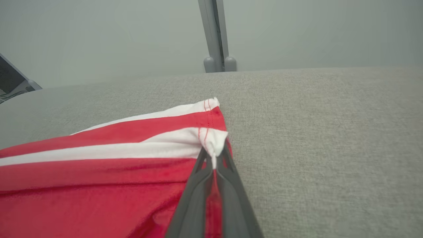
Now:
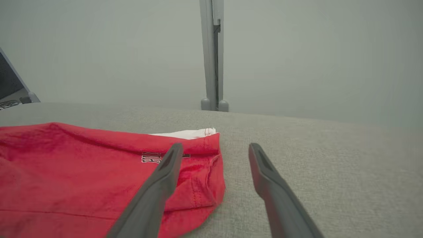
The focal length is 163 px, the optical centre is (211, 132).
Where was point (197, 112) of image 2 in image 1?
[197, 77]
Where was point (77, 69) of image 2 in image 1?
[64, 46]
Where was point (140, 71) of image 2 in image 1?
[129, 37]
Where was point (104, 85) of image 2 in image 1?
[97, 60]
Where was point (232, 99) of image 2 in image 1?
[238, 54]
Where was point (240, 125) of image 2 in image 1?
[250, 88]
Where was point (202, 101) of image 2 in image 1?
[205, 62]
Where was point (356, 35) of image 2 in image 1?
out of view
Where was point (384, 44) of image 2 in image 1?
out of view
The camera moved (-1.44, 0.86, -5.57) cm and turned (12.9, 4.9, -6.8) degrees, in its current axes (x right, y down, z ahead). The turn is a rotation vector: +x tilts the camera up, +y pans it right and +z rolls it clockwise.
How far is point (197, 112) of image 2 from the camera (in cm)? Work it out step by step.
Match in image 1: (197, 77)
Lens distortion: small
Corrected for the turn = (197, 77) rotated by (-12.9, -4.9, 6.8) degrees = (188, 113)
Disparity in x = 188 - 197 = -9 px, too small to triangulate
Estimated depth ≈ 33.7 cm
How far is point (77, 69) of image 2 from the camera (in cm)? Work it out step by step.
Match in image 1: (64, 46)
Lens distortion: too large to triangulate
Estimated depth ≈ 70.4 cm
